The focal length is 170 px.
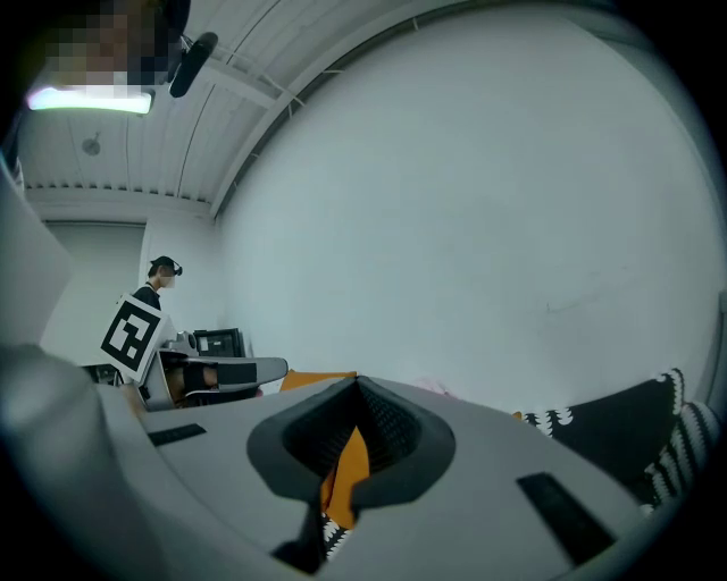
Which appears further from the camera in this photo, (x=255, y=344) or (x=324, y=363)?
(x=255, y=344)

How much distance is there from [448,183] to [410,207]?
14.4 centimetres

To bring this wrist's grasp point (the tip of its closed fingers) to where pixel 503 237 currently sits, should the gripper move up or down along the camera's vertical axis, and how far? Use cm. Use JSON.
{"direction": "up", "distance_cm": 19.8}

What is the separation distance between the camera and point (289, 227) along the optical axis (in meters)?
0.909

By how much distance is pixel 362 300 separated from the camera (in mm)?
641

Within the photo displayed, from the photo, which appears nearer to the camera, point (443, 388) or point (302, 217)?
point (443, 388)

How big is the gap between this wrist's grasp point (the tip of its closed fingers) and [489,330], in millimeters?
469

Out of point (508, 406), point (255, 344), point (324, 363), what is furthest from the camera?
point (255, 344)

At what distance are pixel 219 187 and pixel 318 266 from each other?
195.4 cm

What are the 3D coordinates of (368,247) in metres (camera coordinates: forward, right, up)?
(0.623, 0.015, 0.157)

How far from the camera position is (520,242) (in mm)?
359

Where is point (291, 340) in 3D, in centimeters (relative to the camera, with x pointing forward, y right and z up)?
(92.2, -42.1, -29.1)

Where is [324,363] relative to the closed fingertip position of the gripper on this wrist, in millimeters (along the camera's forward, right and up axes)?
(667, -186, -298)

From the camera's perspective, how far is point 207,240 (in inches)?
70.07

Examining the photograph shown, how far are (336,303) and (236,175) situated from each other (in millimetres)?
2008

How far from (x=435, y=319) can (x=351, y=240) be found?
42.9 cm

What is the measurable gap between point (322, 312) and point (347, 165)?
2.244ft

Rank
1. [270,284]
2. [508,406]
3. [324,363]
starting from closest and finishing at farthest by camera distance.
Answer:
[508,406]
[324,363]
[270,284]

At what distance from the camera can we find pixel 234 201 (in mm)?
1570

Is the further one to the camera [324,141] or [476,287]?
[324,141]

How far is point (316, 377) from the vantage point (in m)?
0.679

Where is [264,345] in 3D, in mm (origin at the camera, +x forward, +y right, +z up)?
(1133, -743, -408)

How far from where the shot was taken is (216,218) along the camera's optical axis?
6.255 feet

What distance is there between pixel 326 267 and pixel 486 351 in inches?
26.39

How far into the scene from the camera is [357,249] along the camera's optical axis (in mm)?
651

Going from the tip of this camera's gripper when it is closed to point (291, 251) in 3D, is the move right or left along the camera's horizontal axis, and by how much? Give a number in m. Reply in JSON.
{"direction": "left", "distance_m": 0.398}

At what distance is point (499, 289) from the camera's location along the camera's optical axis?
396mm
